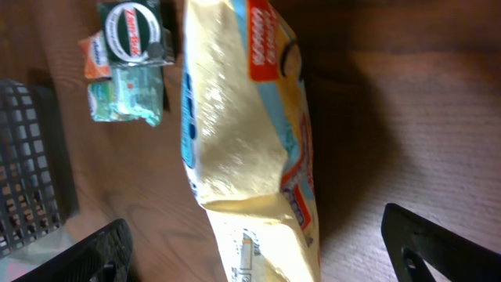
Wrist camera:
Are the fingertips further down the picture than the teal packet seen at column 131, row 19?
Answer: Yes.
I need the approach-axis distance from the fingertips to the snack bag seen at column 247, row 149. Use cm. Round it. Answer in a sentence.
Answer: It's 4 cm.
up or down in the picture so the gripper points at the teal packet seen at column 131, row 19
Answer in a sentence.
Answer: I'd say up.
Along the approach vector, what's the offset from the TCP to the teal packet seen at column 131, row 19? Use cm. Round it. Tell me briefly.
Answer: About 20 cm.
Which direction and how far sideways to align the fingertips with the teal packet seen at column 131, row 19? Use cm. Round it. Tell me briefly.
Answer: 12 cm left, more or less.
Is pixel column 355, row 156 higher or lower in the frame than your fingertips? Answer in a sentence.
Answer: Pixel column 355, row 156 is higher in the frame.
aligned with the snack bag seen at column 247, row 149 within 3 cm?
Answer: Yes
